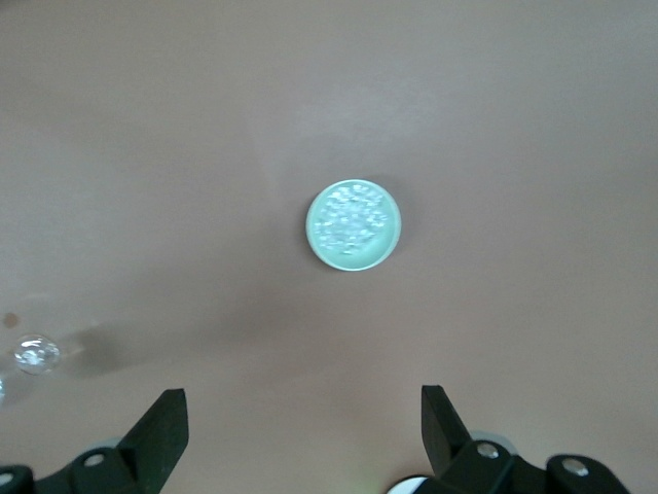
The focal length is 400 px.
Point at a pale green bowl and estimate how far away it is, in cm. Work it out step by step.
Position in the image: (380, 247)
Edge pixels: (306, 225), (400, 225)
Span in the image = 400 - 306 = 94 px
True span ≈ 13.9 cm
Depth = focal length × true span / span in the image = 400 × 13.9 / 94 = 59.1 cm
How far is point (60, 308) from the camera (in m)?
0.636
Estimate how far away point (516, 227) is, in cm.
65.0
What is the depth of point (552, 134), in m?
0.626
